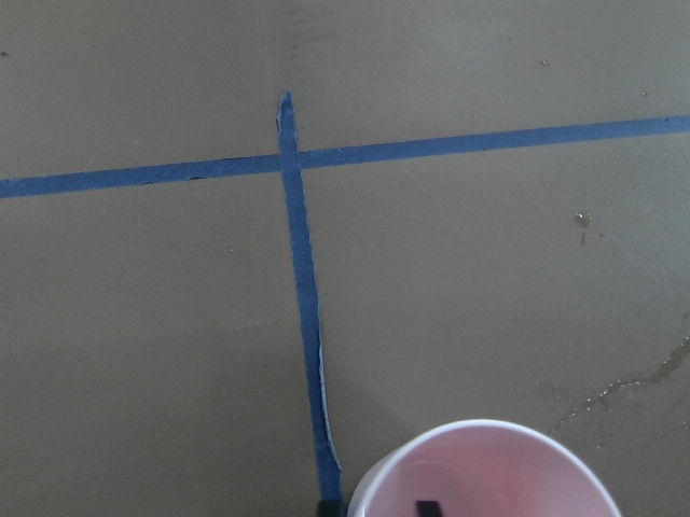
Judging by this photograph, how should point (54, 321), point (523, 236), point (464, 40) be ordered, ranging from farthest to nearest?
point (464, 40) > point (523, 236) > point (54, 321)

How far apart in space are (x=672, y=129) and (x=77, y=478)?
1.182 ft

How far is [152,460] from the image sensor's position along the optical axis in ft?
0.745

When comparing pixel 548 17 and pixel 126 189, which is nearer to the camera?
pixel 126 189

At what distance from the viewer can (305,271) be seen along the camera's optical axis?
0.247 m

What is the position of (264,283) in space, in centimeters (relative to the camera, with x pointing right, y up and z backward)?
(-3.9, -1.1, -24.3)

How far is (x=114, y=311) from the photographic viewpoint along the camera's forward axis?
9.36 inches

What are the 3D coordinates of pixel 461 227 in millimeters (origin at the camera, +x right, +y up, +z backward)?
(60, 17, -260)

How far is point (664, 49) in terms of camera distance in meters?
0.302

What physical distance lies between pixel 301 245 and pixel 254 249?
0.023 metres

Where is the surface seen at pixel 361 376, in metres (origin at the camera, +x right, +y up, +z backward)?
(0.008, -0.054, -0.237)

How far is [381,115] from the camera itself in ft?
0.886

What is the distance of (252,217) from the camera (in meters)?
0.251

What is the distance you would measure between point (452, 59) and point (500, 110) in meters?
0.040

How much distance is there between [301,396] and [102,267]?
0.373ft

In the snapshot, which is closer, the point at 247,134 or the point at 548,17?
the point at 247,134

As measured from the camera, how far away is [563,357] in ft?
0.816

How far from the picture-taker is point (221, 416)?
0.760 feet

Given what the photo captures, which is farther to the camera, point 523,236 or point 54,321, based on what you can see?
point 523,236

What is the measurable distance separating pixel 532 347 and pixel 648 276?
80 mm

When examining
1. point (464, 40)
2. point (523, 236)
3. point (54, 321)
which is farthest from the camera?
point (464, 40)

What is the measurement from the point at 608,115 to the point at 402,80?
0.121 meters

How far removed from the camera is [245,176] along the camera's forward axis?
257 millimetres
